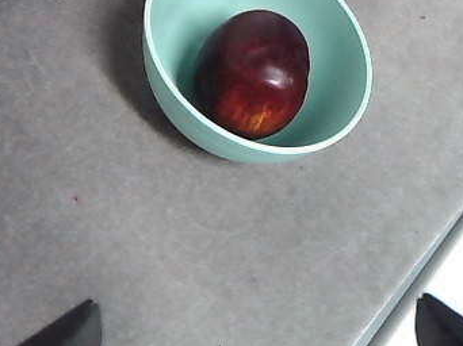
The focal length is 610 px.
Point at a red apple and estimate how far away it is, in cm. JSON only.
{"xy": [255, 61], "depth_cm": 29.4}
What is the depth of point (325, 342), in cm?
31.1
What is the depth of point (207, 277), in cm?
30.0
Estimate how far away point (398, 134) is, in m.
0.386
